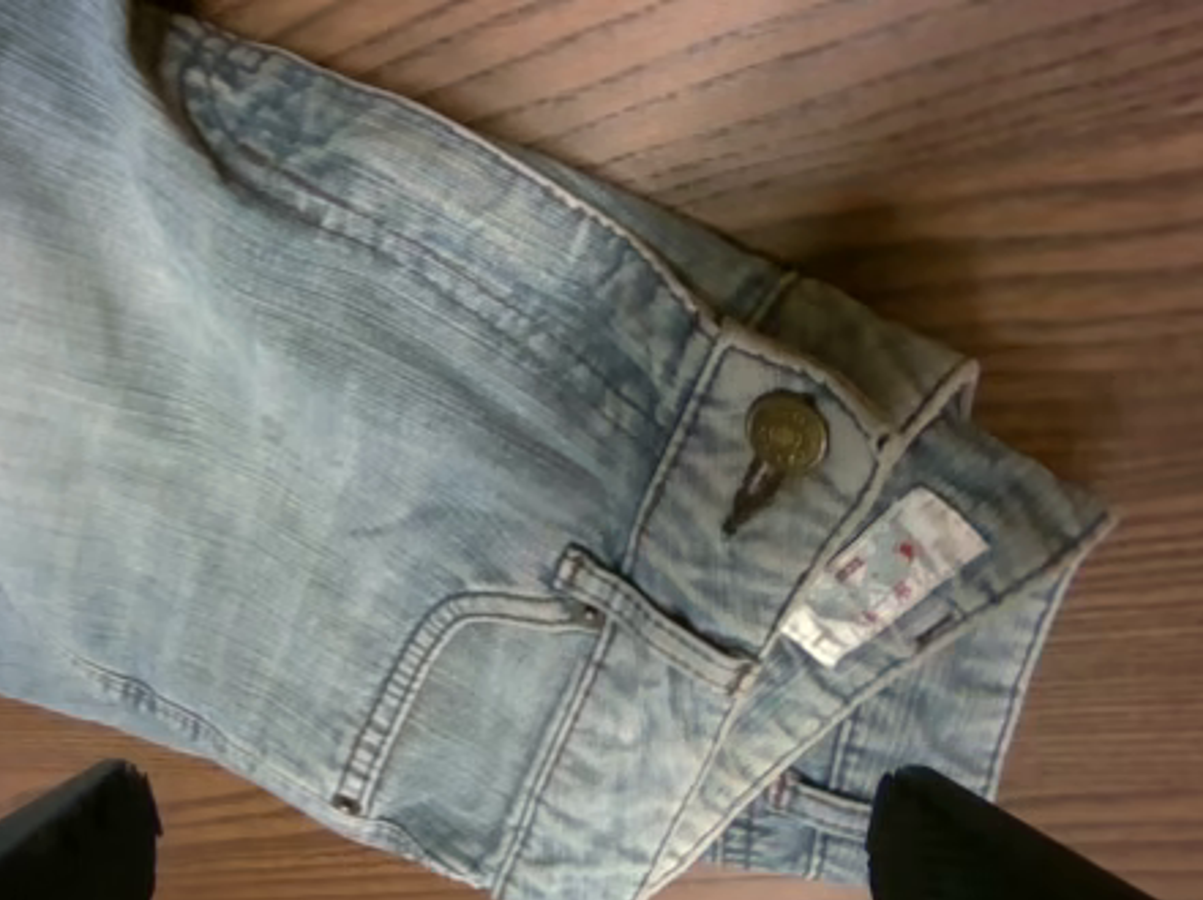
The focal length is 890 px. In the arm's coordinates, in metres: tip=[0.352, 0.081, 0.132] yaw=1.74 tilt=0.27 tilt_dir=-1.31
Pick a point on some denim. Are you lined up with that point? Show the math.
Denim: pixel (219, 394)
Where the gripper would land: (659, 411)
Offset right in the picture ~ -0.122 m
Offset up in the picture ~ -0.011 m
Picture right, in the arm's axes = (cos(yaw), sin(yaw)) = (cos(1.74), sin(1.74)) = (-0.168, 0.986)
Picture up, in the arm's axes = (-sin(yaw), cos(yaw)) = (-0.986, -0.168)
Move = offset right * picture right + offset up * picture up = -0.122 * (-0.168, 0.986) + (-0.011) * (-0.986, -0.168) = (0.031, -0.118) m
New position = tip + move = (0.352, 0.081) + (0.031, -0.118) = (0.383, -0.037) m
Length of the move = sqrt(0.031**2 + (-0.118)**2) = 0.122 m
Lined up (within 0.02 m)? 0.122 >= 0.02, so no
